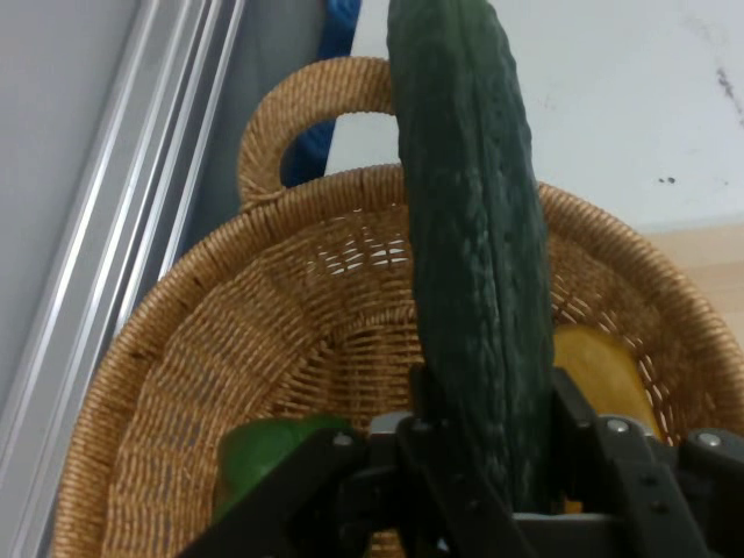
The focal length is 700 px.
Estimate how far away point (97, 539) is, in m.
0.28
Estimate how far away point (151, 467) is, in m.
0.30
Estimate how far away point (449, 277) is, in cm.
14.8
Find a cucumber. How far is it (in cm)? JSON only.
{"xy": [479, 231], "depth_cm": 14.6}
